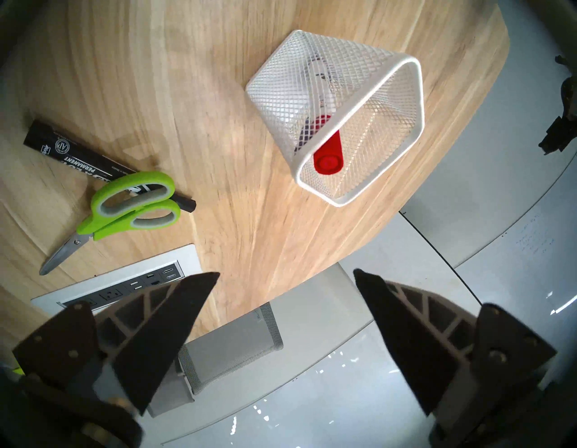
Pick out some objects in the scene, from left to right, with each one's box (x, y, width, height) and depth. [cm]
1. power outlet strip: [31, 244, 171, 72], 27.3 cm
2. green scissors: [39, 172, 141, 103], 17.3 cm
3. white mesh pen holder: [246, 30, 178, 177], 11.1 cm

